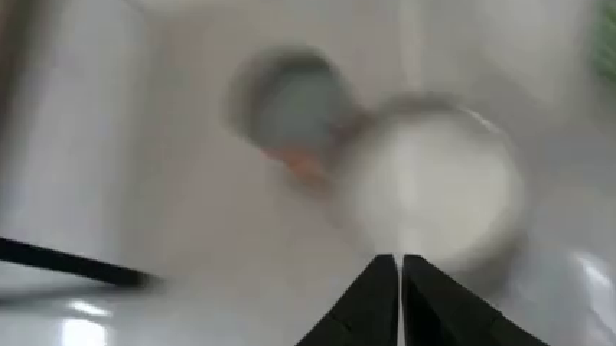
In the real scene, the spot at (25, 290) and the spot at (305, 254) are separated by 23.0 centimeters, point to point.
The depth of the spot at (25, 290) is 36.5 centimeters.
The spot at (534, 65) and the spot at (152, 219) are 26.8 centimeters apart.
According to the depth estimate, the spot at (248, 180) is 31.4 centimeters from the camera.
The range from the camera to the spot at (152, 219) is 33.8 centimeters.
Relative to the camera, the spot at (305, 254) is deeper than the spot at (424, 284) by 19.2 centimeters.
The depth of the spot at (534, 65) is 25.9 centimeters.
